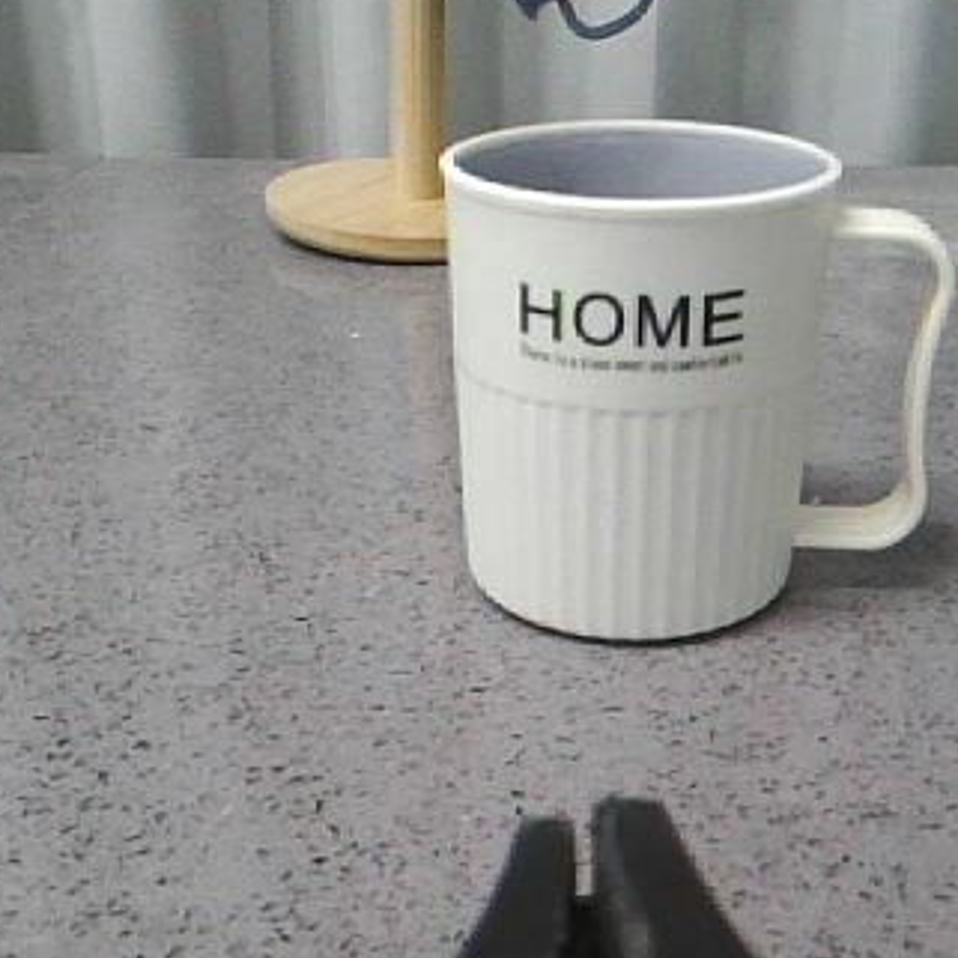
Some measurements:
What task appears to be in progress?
Possibly approaching a mug with a gripper
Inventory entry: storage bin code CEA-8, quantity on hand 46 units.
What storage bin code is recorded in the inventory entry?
The recorded storage bin code is CEA-8.
Am I to the right of the cup located at column 643, row 380, meaning I should slide left? (Y/N)
N
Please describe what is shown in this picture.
A white mug with a grey interior and printed lettering stands on a speckled grey surface, with a round wooden base and post behind it, a pale curtain in the background, and dark gripper jaws at the bottom edge.
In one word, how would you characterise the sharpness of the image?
Soft
Along the line the hand is pointing, how far ahead of the fingertips does the cup located at column 643, row 380 lie?
Estimated 18.3 cm.
